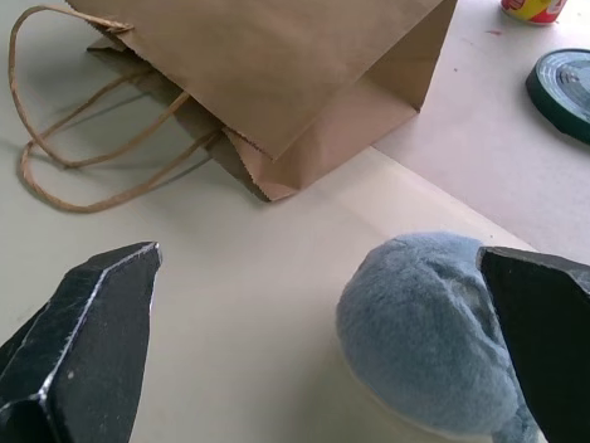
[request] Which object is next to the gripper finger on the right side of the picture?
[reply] A fluffy, blue-grey, rounded object is next to the right gripper finger.
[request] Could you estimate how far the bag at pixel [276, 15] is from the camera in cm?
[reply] Looks like 26.3 cm.
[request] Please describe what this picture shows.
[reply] The picture shows a brown paper bag, a fluffy blue-grey object, a round item with a dark green rim and part of a red and yellow object on a pale surface, with two dark gripper fingers at the edges.
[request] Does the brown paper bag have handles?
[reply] Yes, the brown paper bag has handles.
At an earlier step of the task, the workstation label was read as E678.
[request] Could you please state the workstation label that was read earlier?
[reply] The workstation label was read as E678.
